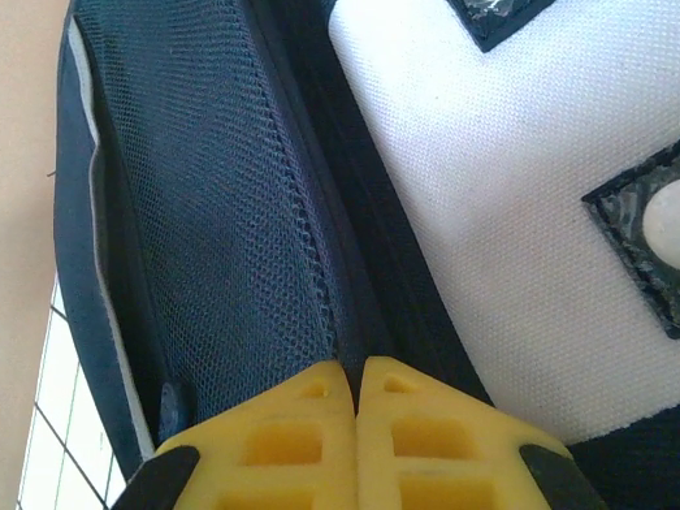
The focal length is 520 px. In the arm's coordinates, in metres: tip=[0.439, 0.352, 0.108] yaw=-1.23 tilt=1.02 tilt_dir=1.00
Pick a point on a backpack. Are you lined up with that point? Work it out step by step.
Backpack: pixel (215, 146)
Going straight down, the gripper lands at: (423, 386)
Offset right in the picture: about -0.049 m
Offset up in the picture: about 0.062 m
Picture right, in the arm's axes = (cos(yaw), sin(yaw)) = (cos(-1.23), sin(-1.23)) = (0.334, -0.942)
Picture up, in the arm's axes = (-sin(yaw), cos(yaw)) = (0.942, 0.334)
Move = offset right * picture right + offset up * picture up = -0.049 * (0.334, -0.942) + 0.062 * (0.942, 0.334) = (0.042, 0.067) m
New position = tip + move = (0.439, 0.352) + (0.042, 0.067) = (0.481, 0.419) m
Length of the move = sqrt(0.042^2 + 0.067^2) = 0.079 m
Lined up (within 0.02 m)? 0.079 >= 0.02, so no
